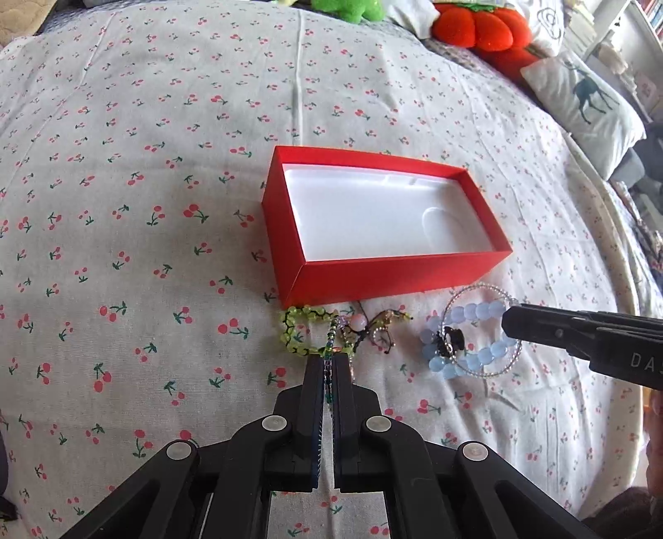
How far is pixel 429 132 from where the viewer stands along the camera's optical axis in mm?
351

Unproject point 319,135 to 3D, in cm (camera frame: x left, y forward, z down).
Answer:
(1.3, 28.6, -14.5)

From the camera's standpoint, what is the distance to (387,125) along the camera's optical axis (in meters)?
0.32

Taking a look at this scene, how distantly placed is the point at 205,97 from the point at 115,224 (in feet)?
0.57

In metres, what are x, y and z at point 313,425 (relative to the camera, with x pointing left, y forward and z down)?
(0.005, 0.076, 0.040)

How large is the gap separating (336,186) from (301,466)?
0.19 metres

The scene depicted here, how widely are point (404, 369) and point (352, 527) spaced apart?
4.58 inches

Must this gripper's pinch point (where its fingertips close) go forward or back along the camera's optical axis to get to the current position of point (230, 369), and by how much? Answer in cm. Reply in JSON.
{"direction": "forward", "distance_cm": 4.0}

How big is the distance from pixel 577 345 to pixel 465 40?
0.90 m

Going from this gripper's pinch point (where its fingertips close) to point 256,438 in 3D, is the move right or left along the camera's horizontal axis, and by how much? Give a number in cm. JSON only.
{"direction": "left", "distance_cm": 1.9}

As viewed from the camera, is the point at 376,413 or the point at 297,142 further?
the point at 297,142

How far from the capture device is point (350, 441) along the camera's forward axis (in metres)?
0.07

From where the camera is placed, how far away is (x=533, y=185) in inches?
15.91

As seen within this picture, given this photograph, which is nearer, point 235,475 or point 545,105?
point 235,475

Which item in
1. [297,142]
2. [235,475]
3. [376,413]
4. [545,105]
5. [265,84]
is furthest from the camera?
[545,105]

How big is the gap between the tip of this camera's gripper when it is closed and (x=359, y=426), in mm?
54

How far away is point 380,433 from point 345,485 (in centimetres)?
1.7

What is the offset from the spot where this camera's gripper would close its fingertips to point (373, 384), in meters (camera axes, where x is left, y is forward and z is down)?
(-0.028, 0.065, 0.037)

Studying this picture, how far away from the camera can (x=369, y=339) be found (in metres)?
0.21

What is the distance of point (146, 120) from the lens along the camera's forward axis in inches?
8.98

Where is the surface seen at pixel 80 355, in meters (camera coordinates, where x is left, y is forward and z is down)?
(0.157, 0.137, 0.048)

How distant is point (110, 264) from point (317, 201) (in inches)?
5.94

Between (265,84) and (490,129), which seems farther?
(490,129)

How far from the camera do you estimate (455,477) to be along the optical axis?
0.06 metres

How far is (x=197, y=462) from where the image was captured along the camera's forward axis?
61mm

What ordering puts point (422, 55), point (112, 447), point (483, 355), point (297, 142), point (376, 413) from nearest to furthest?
point (376, 413) < point (112, 447) < point (483, 355) < point (297, 142) < point (422, 55)

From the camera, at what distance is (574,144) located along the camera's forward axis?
494 millimetres
